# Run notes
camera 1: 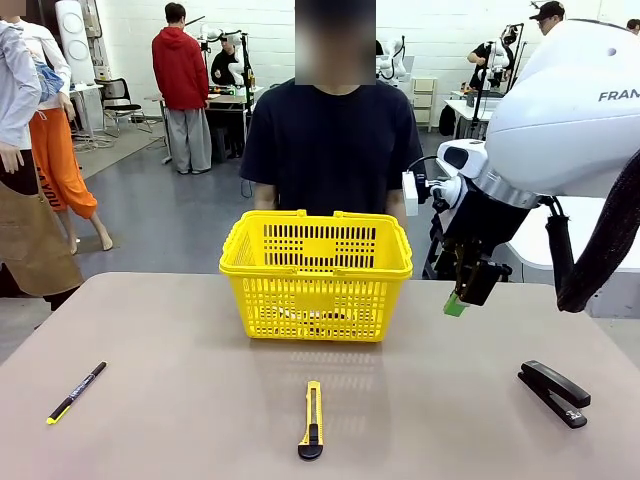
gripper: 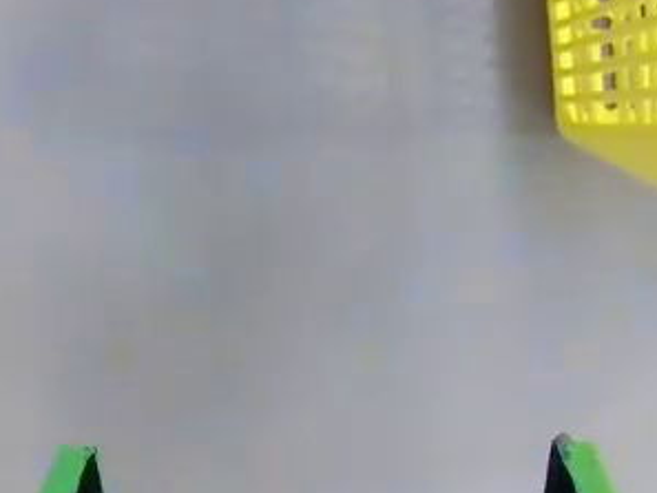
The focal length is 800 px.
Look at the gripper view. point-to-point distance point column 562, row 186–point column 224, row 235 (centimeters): 16.7
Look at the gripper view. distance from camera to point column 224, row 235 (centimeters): 37.1
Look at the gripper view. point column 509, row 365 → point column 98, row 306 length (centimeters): 20.5
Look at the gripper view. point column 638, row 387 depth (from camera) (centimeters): 41.0
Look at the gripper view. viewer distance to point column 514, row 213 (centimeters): 38.7
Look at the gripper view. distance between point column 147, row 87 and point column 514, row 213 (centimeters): 18.5
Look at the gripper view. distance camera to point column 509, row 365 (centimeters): 39.8
